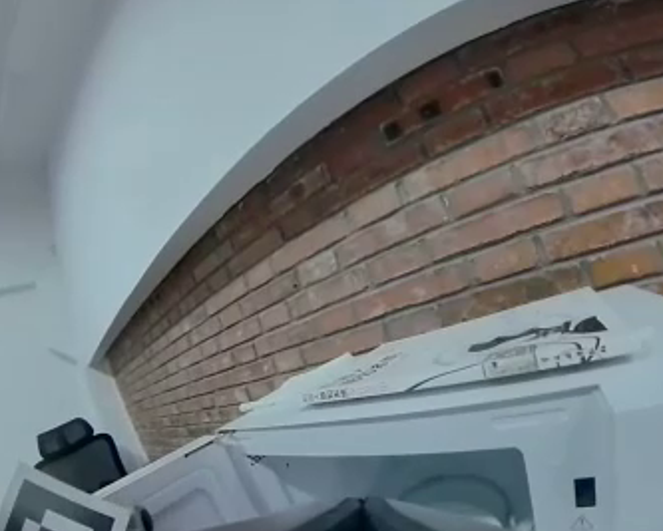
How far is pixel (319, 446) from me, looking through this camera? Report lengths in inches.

8.1 inches

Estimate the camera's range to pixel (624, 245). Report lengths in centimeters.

33.4 centimeters

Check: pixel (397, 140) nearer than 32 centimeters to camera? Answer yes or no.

no

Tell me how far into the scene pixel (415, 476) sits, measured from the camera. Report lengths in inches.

14.7 inches

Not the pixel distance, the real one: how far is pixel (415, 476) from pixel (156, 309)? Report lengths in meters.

1.197 meters

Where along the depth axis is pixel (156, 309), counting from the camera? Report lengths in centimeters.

118.9 centimeters

